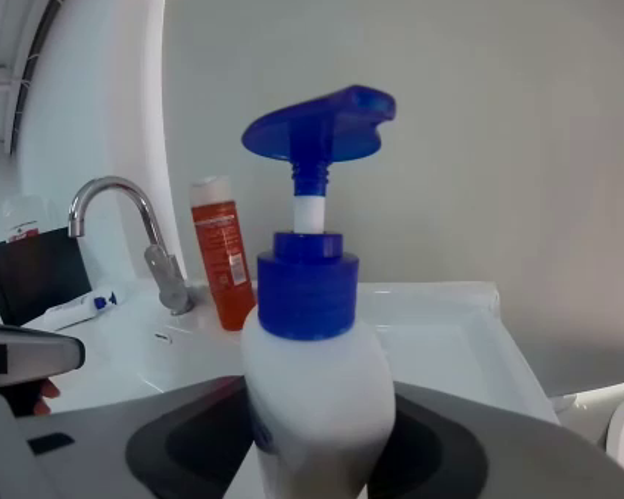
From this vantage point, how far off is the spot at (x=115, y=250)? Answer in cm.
52.5 centimetres

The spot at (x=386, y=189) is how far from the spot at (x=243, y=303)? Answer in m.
0.312 metres

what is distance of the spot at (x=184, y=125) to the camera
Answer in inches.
20.2 inches

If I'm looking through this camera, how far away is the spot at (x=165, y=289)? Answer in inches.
11.9 inches

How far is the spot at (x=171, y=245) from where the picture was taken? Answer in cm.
61.4 centimetres

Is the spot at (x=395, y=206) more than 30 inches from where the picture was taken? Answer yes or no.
no

